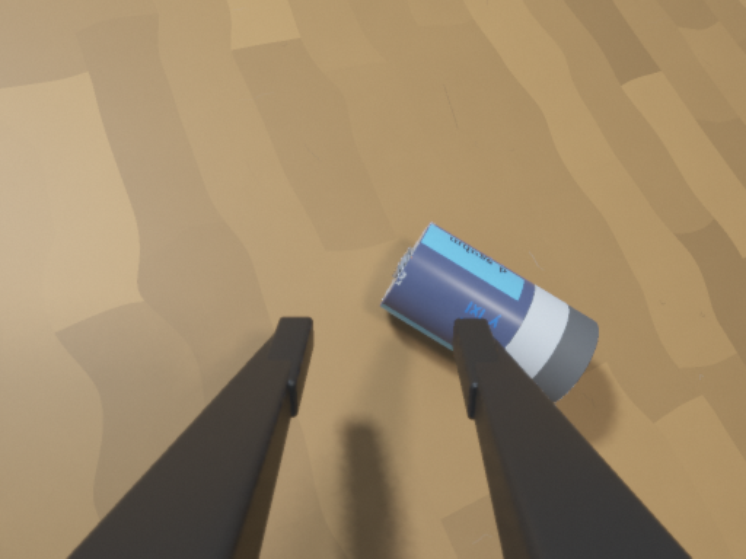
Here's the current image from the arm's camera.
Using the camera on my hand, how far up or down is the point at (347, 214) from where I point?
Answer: 9 millimetres up
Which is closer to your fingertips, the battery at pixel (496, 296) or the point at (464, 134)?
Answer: the battery at pixel (496, 296)
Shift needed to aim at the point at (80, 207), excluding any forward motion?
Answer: 79 millimetres left / 16 millimetres up
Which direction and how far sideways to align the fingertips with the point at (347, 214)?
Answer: 11 millimetres left
